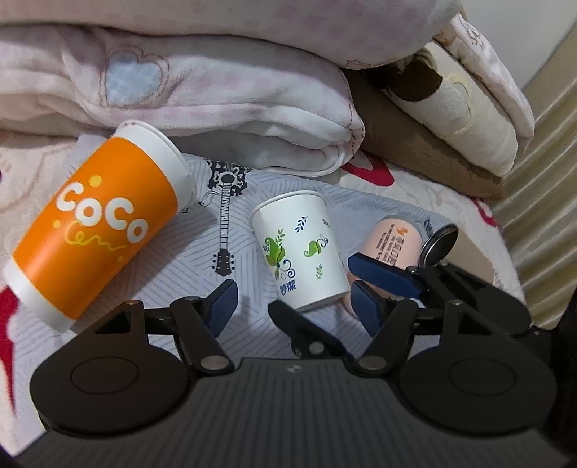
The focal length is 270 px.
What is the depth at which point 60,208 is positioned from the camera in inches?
4.19

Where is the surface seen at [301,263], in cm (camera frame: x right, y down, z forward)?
(0.8, 2.8, 17.6)

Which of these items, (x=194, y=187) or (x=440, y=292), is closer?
(x=440, y=292)

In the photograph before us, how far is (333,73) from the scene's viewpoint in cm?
25.5

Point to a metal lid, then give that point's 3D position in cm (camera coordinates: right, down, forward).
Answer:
(437, 247), at (19.0, 3.3, 30.5)

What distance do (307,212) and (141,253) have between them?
0.127 meters

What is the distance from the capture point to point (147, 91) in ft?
0.617

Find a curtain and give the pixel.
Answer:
(541,179)

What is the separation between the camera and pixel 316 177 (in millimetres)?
318

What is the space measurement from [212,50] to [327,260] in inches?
7.90

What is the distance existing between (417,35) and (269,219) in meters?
0.237

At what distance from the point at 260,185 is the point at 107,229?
160 millimetres

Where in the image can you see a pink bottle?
[392, 245]

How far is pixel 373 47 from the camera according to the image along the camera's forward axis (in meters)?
0.216

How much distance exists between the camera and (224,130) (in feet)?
0.818

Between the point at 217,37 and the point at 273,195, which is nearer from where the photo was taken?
the point at 217,37

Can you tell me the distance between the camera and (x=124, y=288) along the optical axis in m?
0.157

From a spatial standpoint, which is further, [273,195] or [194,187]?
[273,195]

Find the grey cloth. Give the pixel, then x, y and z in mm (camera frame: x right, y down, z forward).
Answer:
(202, 245), at (-69, 19, 207)

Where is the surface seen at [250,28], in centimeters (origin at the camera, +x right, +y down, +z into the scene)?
(-3.3, -16.3, 18.3)

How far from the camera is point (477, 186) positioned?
0.575m
